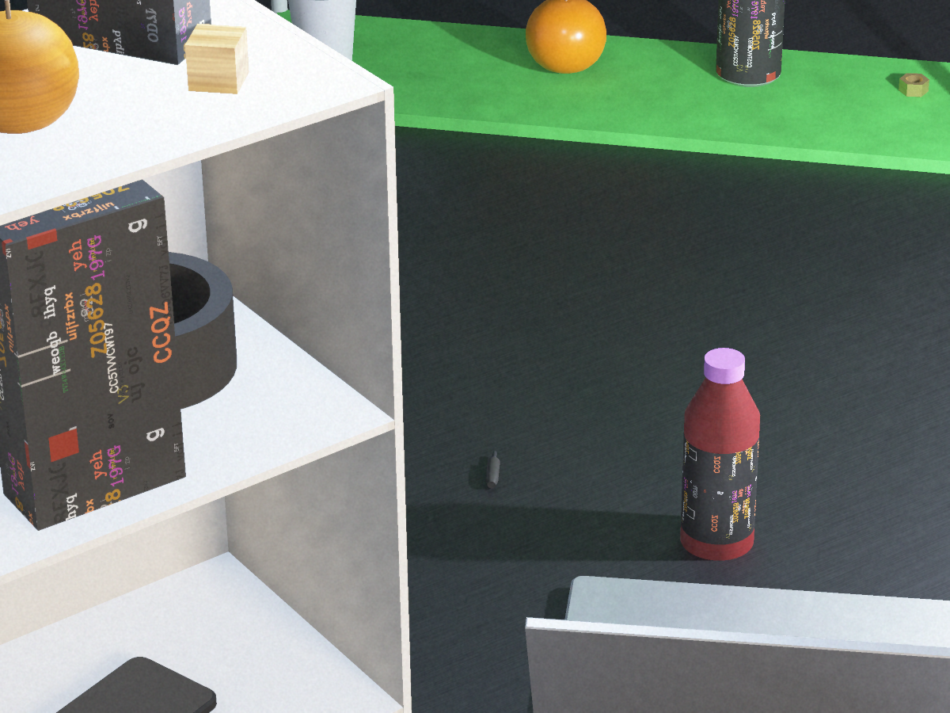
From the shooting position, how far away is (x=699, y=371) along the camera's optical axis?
2376 mm

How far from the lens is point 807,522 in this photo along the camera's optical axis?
2184 millimetres

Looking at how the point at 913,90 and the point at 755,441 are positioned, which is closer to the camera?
the point at 755,441

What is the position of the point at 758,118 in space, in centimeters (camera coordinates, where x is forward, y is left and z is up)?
(274.9, -28.0, 23.4)

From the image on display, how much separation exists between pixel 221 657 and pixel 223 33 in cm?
43.7

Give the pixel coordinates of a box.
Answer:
(88, 356)

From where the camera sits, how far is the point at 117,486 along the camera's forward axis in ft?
4.868

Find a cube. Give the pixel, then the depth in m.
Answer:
(217, 59), 1.437 m

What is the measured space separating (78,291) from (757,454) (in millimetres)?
819

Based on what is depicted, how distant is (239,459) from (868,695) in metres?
0.482

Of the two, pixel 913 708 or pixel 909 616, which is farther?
pixel 909 616

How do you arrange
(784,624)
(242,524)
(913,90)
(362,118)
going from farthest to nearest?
1. (913,90)
2. (784,624)
3. (242,524)
4. (362,118)

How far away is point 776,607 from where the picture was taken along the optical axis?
2071 mm

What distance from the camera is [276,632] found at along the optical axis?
172.6cm

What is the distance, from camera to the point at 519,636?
81.24 inches

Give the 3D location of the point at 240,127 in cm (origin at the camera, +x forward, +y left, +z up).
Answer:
(141.4, 11.9, 11.6)

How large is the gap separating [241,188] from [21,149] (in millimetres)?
241

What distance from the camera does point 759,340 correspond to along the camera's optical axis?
241.8 cm

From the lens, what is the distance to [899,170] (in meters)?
2.681
